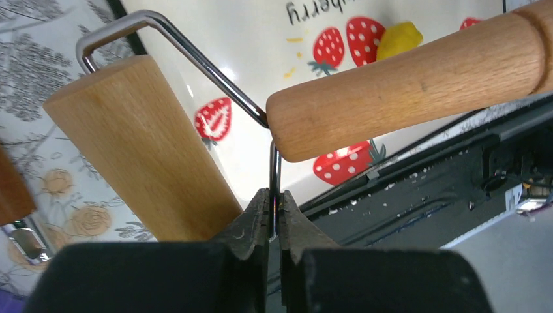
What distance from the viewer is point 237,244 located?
0.08m

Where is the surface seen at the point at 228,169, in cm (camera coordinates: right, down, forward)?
(-4.4, 0.9, 24.9)

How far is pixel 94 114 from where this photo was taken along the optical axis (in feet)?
0.29

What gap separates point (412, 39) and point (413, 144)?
118 millimetres

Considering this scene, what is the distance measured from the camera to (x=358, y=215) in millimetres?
313

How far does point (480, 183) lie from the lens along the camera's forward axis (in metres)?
0.36

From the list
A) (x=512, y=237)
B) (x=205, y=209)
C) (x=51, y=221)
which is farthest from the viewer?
(x=512, y=237)

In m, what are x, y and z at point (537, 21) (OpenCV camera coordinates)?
(0.078, -0.042, 0.084)

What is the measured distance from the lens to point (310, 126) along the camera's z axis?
9.6 centimetres

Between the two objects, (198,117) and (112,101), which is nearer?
(112,101)

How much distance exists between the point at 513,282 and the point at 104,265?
1.991 ft

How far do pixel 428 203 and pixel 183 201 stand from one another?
1.069ft

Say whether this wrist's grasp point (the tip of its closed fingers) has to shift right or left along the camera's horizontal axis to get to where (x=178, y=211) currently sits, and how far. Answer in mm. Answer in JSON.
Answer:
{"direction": "left", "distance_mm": 37}

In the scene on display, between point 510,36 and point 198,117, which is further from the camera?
point 198,117

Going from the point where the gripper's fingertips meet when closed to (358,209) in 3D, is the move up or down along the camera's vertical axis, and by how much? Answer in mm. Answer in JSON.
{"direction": "down", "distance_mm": 37}

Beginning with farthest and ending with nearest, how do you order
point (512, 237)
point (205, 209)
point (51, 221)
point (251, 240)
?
point (512, 237)
point (51, 221)
point (205, 209)
point (251, 240)

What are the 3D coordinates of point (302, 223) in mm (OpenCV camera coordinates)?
(8, 22, 95)

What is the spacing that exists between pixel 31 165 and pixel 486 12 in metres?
0.46

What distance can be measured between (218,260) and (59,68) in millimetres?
229

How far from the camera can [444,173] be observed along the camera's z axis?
0.34m

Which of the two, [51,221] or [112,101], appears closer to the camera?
[112,101]

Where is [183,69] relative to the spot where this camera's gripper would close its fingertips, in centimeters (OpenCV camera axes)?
(-7.2, -8.9, 6.9)

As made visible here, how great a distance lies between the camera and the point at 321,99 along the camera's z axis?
9.5cm

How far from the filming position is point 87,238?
0.23 metres

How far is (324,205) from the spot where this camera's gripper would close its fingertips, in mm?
158

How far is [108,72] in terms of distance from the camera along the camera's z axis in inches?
3.51

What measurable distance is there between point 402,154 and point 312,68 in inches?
5.67
